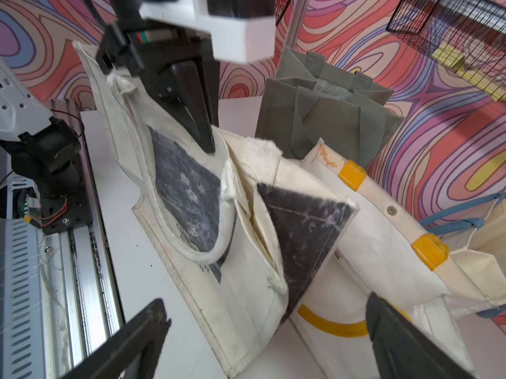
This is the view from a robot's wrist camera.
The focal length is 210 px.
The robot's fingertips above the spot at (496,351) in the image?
yes
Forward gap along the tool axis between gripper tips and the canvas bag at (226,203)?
0.112 metres
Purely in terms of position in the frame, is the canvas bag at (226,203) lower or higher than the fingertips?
higher
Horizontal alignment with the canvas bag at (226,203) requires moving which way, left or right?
left
